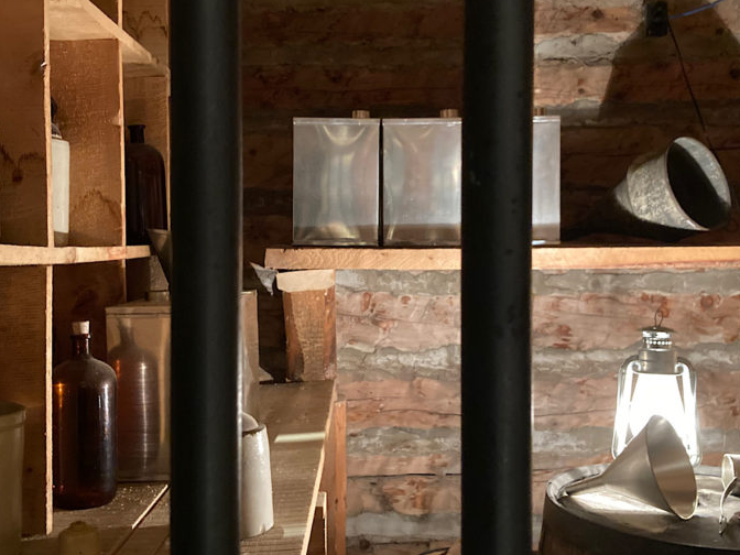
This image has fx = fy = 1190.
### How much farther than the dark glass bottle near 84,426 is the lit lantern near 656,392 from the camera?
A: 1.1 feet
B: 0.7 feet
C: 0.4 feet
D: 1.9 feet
D

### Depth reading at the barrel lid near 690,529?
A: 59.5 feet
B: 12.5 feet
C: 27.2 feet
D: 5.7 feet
D

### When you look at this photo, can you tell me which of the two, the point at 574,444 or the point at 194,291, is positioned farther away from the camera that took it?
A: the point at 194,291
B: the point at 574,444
B

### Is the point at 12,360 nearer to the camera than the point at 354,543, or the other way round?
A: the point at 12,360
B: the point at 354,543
A

